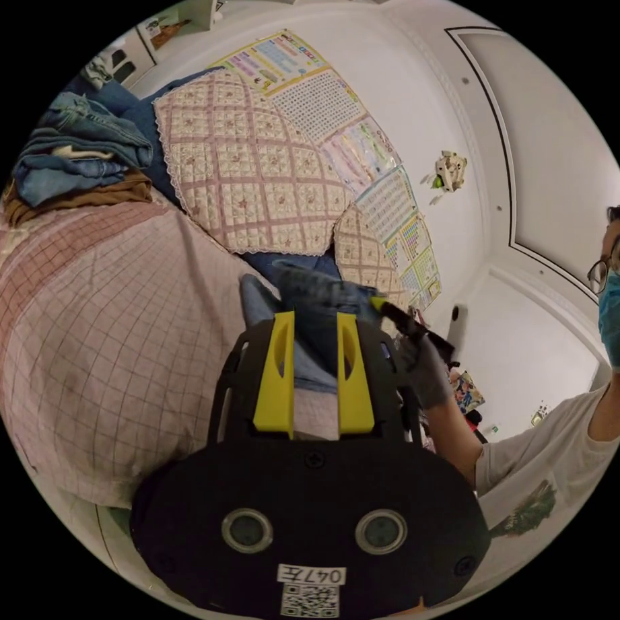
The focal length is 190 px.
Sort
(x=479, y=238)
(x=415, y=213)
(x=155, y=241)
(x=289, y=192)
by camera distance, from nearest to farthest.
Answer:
(x=155, y=241) < (x=289, y=192) < (x=415, y=213) < (x=479, y=238)

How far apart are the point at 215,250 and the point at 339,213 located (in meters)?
0.859

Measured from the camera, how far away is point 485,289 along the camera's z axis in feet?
10.113

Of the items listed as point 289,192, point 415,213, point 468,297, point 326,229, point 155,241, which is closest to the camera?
point 155,241

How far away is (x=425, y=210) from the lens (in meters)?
1.934

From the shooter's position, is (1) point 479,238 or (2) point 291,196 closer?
(2) point 291,196

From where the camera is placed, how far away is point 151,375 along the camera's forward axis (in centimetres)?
16.4

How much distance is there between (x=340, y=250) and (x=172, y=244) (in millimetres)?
1033

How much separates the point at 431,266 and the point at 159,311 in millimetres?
3161

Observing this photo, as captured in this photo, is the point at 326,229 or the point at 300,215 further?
the point at 326,229

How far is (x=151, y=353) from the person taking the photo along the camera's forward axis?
183 millimetres

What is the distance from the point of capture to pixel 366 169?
1.469 meters

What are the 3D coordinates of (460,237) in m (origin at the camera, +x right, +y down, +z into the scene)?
(2.521, -1.231, 2.445)

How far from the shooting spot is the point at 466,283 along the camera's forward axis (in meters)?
3.268

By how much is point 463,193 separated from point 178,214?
343.2 cm

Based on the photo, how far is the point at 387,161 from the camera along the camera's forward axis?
1.464m

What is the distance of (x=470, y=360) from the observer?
2774mm

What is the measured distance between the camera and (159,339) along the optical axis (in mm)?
207

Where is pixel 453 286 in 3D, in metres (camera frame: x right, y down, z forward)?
(2.820, -0.481, 3.084)

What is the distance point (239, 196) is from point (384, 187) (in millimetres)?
1591

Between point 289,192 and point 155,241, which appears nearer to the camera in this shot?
point 155,241

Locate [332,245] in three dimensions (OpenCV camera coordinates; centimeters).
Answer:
(15.5, -44.4, 125.5)

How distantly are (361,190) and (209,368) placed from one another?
1.932 metres
